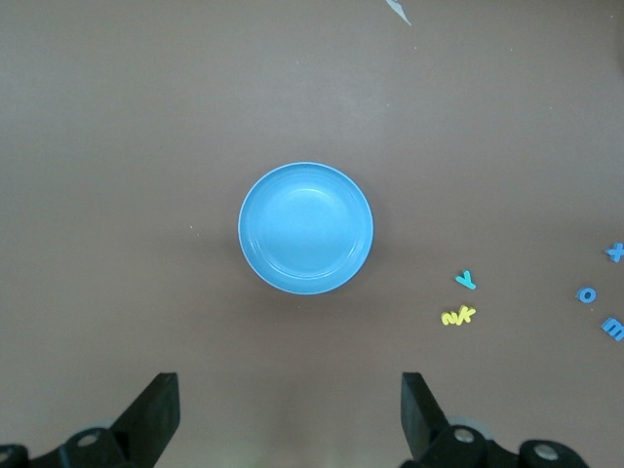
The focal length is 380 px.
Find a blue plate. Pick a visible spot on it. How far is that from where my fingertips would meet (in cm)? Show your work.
Where the fingertips would meet: pixel (291, 381), depth ≈ 16.4 cm
Blue plate: pixel (306, 216), depth ≈ 57.2 cm
Ahead = object depth − fingertip depth = 57.2 − 16.4 = 40.8 cm
Right of the fingertips ≈ -0.2 cm
Down from the fingertips ≈ -9.5 cm
Distance = √(ahead² + right² + down²) = √(40.8² + (-0.2)² + (-9.5)²) = 41.9 cm
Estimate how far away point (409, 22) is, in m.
0.523
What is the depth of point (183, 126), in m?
0.554
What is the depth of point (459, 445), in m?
0.100
